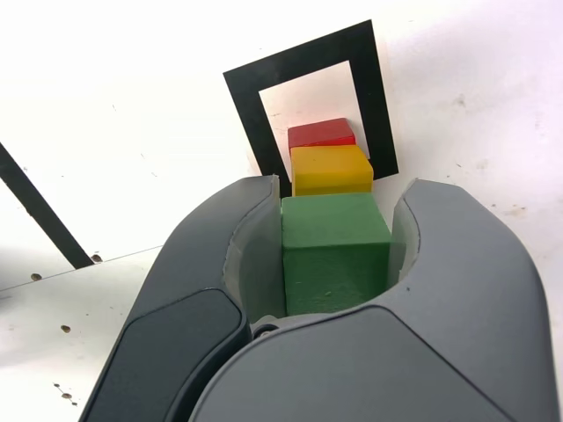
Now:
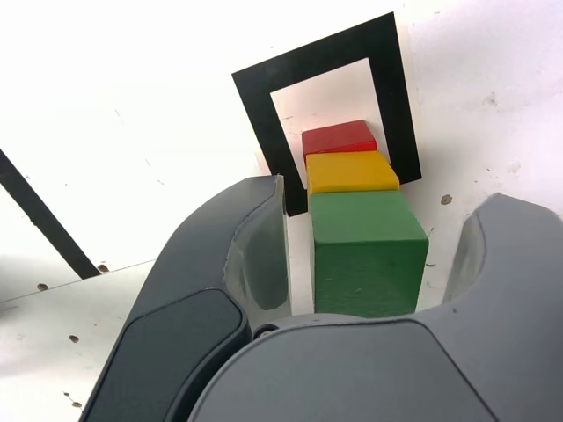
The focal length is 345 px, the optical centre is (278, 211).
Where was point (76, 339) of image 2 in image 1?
[68, 329]
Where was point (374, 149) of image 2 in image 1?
[353, 143]
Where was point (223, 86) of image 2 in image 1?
[214, 85]
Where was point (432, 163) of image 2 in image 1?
[408, 158]
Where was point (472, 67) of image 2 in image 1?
[443, 71]
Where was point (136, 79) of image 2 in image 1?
[133, 76]
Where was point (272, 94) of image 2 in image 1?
[260, 93]
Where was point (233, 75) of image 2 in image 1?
[224, 74]
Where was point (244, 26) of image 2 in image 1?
[235, 29]
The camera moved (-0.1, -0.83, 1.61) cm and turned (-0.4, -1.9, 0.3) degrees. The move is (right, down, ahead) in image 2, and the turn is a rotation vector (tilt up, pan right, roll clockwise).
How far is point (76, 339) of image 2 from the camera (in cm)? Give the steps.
Same point in image 1: (68, 329)
Lens distortion: small
With the camera's turn undone = (68, 329) rotated by (0.4, 1.9, -0.3) degrees = (84, 325)
Disparity in y = 325 − 339 = -14 px
Pixels from centre = 325 − 211 = 114 px
Depth = (focal length × move down − pixels from centre × move ahead) ÷ disparity = (345 × (-0.83) − 114 × 1.61) ÷ (-14) = (-286.35 − 183.54) ÷ (-14) = -469.89 ÷ (-14) = 33.6 cm
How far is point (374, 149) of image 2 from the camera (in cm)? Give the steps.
Same point in image 1: (353, 143)
Lens distortion: small
With the camera's turn undone = (353, 143) rotated by (0.4, 1.9, -0.3) degrees = (365, 140)
Disparity in x = 365 − 374 = -9 px, too small to triangulate
Depth by eye ≈ 18.8 cm
